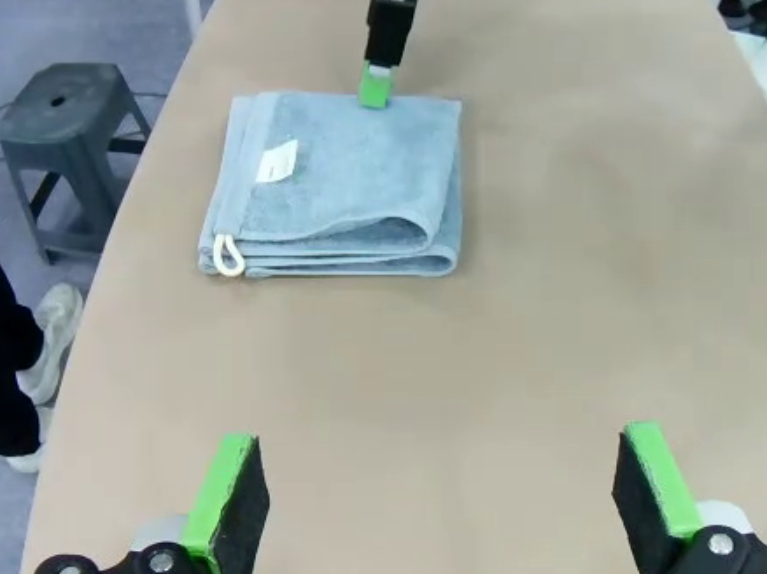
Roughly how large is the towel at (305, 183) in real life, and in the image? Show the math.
Real size ≈ 18.8 cm
Opposite edges: (218, 183), (459, 183)
Apparent size = 459 − 218 = 241 px
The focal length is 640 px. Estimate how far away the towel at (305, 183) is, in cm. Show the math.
Distance = focal length × real size ÷ apparent size = 640 × 18.8 ÷ 241 = 49.9 cm
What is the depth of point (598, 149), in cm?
53.2
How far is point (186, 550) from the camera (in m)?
0.094
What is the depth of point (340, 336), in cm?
41.0
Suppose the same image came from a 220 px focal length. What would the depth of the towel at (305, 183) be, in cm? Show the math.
Distance = focal length × real size ÷ apparent size = 220 × 18.8 ÷ 241 = 17.2 cm
